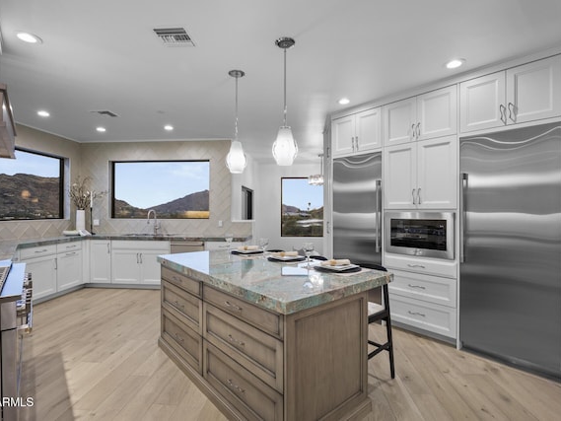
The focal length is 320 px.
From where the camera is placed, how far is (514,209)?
2.67 m

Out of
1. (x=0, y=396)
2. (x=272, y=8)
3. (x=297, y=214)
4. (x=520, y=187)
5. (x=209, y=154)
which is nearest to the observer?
(x=0, y=396)

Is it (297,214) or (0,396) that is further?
(297,214)

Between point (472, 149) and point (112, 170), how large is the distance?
5743 millimetres

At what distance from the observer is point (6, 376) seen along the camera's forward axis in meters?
1.57

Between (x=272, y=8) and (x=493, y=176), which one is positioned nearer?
(x=272, y=8)

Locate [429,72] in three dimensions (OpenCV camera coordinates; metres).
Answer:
(1.39, -1.29, 2.98)

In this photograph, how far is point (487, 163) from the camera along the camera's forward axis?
9.30 feet

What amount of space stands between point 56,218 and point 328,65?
5.12 meters

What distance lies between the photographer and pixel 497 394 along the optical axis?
2.28m

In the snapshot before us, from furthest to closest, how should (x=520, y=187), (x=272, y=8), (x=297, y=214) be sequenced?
(x=297, y=214) > (x=520, y=187) > (x=272, y=8)

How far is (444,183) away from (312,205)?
5.64 m

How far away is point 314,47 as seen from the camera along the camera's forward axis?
8.42 feet

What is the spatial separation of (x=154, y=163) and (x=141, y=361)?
162 inches

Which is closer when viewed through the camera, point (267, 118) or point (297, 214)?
point (267, 118)

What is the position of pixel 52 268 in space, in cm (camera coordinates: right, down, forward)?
(-322, 82, 448)

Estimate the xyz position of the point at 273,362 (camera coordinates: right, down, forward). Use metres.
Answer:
(-0.04, 0.78, 1.63)

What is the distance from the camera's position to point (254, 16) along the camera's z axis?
7.04ft

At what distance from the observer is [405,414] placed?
6.72 ft

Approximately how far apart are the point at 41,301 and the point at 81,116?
2.60 meters

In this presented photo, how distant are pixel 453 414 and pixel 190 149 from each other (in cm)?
524

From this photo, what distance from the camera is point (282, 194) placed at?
8711mm

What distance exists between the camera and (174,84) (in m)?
3.29
